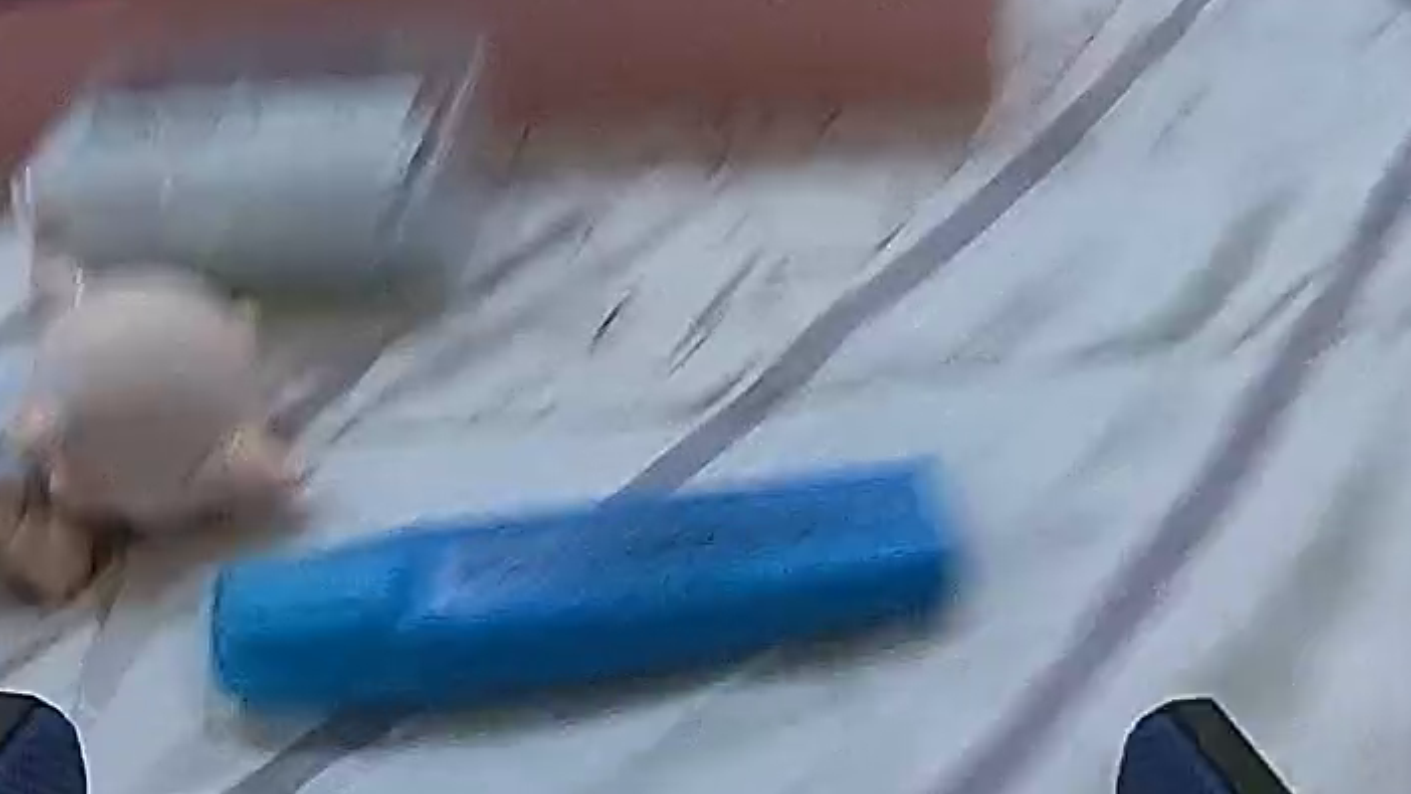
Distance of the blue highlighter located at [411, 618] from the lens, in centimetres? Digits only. 15.5
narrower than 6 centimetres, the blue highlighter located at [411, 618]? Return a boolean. True
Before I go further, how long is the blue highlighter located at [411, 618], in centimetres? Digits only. 10.0
